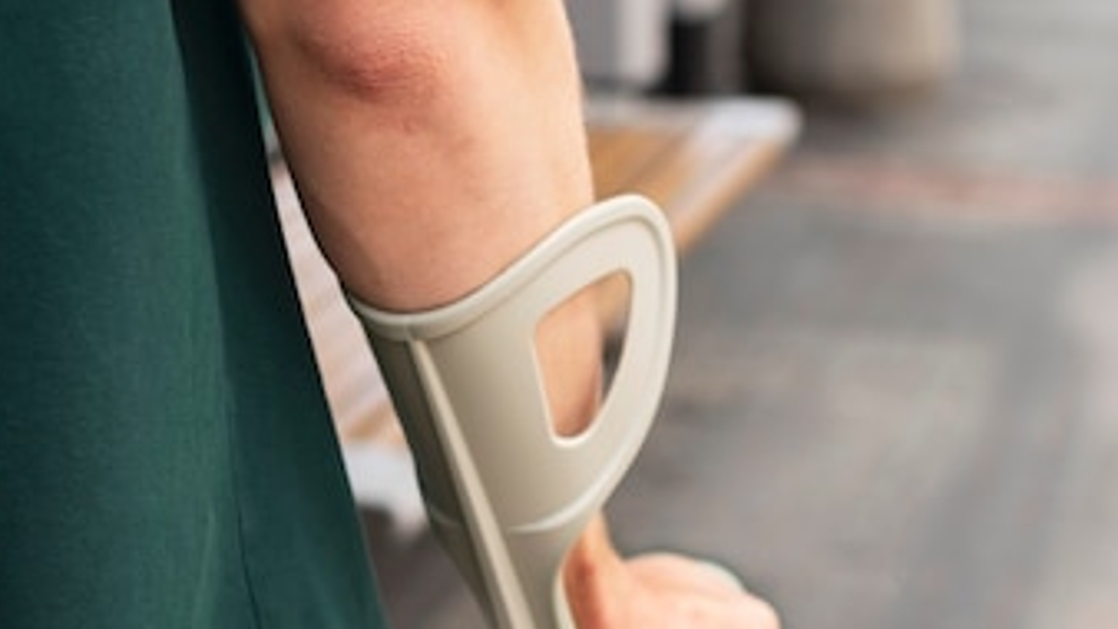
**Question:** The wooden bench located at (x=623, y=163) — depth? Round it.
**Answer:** about 11 ft

